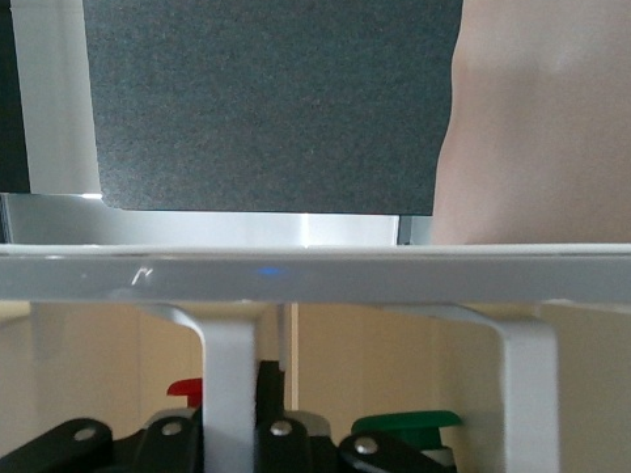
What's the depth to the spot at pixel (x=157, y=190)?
about 2.612 m
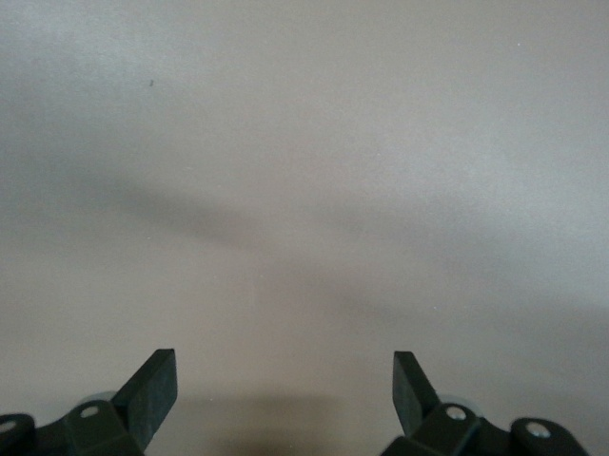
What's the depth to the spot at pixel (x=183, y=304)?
about 0.327 m
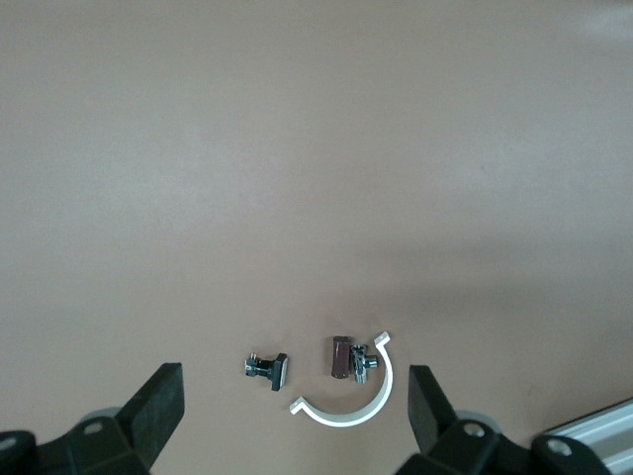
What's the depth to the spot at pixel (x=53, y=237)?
about 0.586 m
